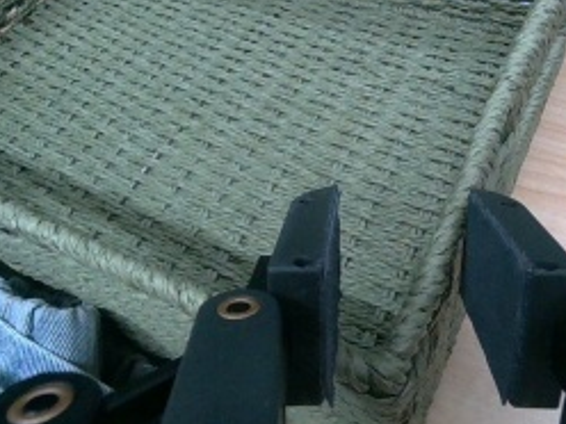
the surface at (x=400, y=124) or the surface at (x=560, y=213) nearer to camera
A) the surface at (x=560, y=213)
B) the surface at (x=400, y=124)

A

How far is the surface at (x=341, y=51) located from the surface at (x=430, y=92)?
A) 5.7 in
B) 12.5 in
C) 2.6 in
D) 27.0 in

C

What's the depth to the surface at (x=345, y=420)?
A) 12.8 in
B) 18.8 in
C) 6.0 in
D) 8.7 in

C

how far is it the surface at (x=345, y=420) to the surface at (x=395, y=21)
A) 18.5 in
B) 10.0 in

B

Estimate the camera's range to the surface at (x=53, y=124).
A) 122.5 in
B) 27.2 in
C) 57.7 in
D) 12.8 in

D

